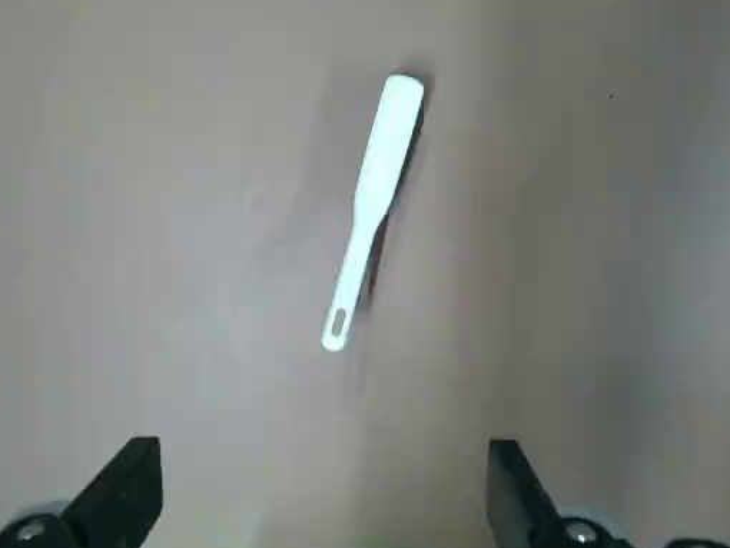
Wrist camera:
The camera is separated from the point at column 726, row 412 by 0.634 m.
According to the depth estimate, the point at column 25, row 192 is 0.604 m from the camera.
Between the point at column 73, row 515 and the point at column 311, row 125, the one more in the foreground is the point at column 73, row 515.
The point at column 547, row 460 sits 0.648 m from the camera.
